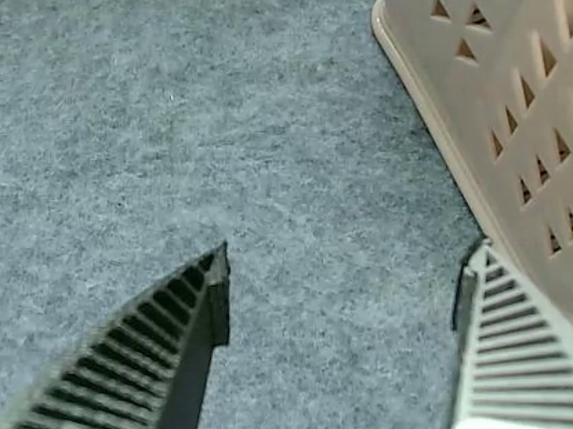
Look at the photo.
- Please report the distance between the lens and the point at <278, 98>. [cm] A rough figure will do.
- 23cm
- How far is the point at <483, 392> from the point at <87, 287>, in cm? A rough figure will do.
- 15cm
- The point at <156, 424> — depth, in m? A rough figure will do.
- 0.09m
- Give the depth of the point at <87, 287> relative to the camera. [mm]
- 210mm
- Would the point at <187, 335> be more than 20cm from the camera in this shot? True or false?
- false
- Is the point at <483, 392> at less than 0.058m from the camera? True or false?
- false
